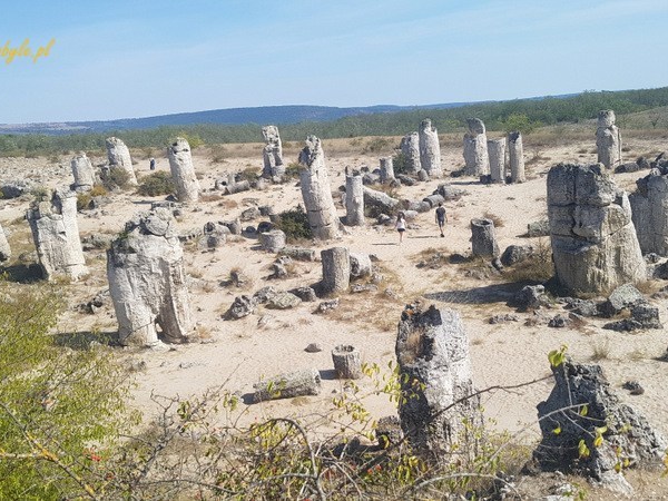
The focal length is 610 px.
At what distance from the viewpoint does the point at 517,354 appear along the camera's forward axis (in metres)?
11.3

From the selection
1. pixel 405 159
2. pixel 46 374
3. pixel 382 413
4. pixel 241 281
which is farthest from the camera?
pixel 405 159

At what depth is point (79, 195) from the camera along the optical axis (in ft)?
95.6

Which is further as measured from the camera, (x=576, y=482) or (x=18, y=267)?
(x=18, y=267)

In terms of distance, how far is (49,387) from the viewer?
6.66m

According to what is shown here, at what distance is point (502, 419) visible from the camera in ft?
30.0

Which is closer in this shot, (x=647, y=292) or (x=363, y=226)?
(x=647, y=292)

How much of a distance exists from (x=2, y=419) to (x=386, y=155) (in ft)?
122

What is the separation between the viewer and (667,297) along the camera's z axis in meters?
13.0

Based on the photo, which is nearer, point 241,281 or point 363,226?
point 241,281

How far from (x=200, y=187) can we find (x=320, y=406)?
2408 centimetres

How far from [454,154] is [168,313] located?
98.3ft

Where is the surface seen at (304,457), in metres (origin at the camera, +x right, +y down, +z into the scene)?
(-0.25, 1.80, 5.35)

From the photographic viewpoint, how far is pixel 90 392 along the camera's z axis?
6898 mm

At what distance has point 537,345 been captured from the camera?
1150 centimetres

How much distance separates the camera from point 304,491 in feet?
15.1

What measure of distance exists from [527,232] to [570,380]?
13.4 m

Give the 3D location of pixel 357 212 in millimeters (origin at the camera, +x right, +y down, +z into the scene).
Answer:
(882, -1398, 22171)

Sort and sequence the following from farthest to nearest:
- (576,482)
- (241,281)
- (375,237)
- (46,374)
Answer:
(375,237), (241,281), (46,374), (576,482)

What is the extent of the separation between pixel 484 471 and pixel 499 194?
21.6 metres

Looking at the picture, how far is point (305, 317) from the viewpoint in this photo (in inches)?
556

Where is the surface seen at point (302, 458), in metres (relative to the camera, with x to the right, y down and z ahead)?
(-0.27, 1.78, 5.26)

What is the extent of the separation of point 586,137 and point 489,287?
2755cm
